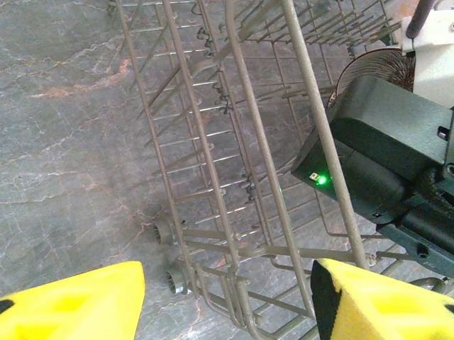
The gripper needs to line up with the dish rack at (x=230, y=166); what side-to-side move does that take?
=> right: 0.004m
Moving forward 0.11m along where it's aimed, does the hand stay short of the dish rack?
=> yes
